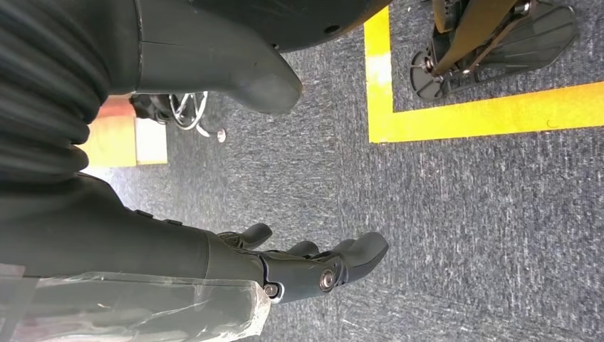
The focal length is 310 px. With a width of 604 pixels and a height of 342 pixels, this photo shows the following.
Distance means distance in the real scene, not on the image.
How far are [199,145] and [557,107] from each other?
116.5 centimetres

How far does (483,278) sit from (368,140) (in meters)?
0.351

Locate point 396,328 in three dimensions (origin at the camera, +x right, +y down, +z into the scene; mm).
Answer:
(213, 341, 679)

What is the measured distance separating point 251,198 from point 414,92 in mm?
637

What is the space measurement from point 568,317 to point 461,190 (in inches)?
9.49

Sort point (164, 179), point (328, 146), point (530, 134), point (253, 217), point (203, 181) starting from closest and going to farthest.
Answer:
1. point (530, 134)
2. point (328, 146)
3. point (253, 217)
4. point (203, 181)
5. point (164, 179)

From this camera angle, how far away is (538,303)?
490 millimetres

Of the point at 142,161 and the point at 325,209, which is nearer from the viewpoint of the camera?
the point at 325,209

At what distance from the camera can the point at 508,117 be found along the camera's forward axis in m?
0.504

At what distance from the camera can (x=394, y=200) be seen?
2.180 ft

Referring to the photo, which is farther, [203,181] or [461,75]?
[203,181]

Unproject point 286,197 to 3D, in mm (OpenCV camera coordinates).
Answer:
(-42, 67, 916)

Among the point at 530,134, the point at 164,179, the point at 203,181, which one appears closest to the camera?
the point at 530,134

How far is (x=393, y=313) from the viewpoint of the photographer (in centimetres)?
68.3

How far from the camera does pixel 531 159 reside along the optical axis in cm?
48.5

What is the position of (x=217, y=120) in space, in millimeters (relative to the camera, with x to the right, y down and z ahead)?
(-319, -212, 1174)

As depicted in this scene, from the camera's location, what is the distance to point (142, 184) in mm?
1881

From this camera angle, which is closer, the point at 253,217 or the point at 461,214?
the point at 461,214

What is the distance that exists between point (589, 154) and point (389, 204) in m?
0.337

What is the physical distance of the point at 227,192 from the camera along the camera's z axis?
1159 millimetres

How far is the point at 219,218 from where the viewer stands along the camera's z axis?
3.984 feet

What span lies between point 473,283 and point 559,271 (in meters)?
0.133

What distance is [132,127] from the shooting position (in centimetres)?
153.9
